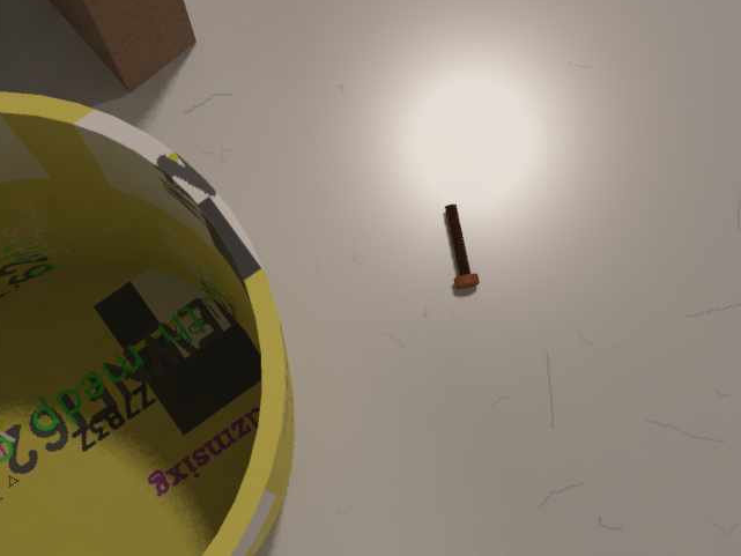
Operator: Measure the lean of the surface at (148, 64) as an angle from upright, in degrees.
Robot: 0
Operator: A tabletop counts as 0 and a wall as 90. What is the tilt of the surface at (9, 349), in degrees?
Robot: 0
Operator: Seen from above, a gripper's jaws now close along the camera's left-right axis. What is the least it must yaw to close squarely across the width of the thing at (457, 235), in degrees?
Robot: 14
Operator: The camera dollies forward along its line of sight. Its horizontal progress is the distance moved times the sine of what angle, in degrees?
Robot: 11
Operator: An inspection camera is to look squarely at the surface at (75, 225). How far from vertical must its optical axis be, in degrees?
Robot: 88
